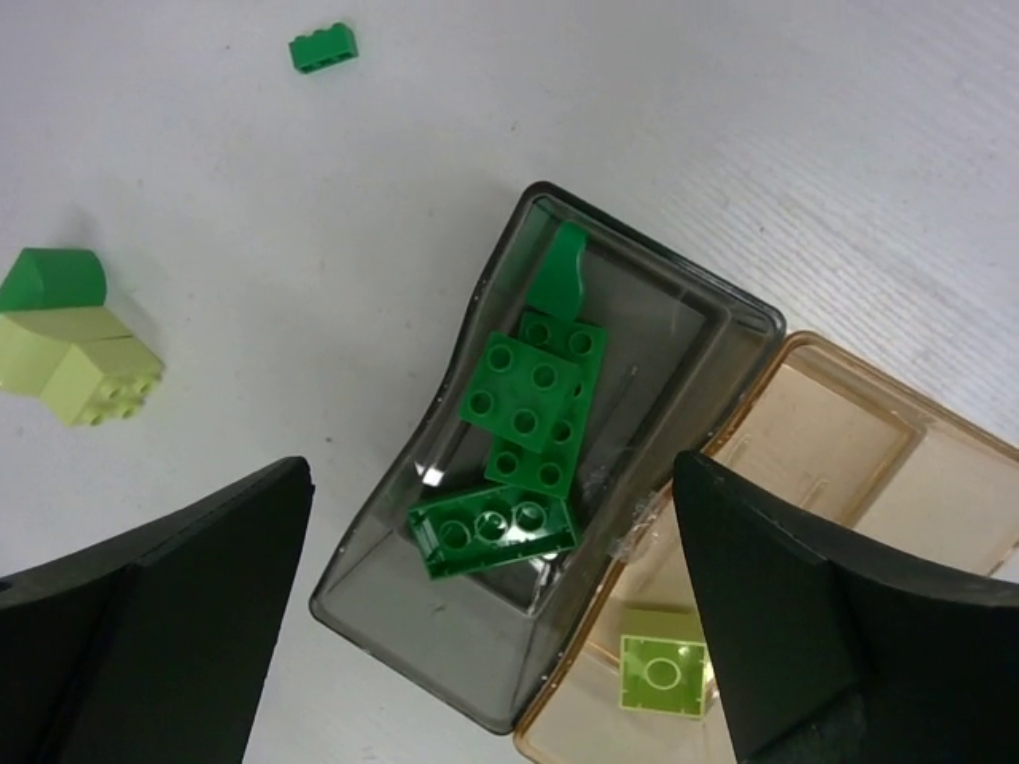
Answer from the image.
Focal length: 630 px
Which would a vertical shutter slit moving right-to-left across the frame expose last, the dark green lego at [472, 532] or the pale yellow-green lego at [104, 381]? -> the pale yellow-green lego
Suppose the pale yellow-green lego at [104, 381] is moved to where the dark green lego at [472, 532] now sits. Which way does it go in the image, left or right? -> right
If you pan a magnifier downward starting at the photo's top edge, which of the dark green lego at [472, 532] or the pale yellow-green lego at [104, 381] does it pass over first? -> the pale yellow-green lego
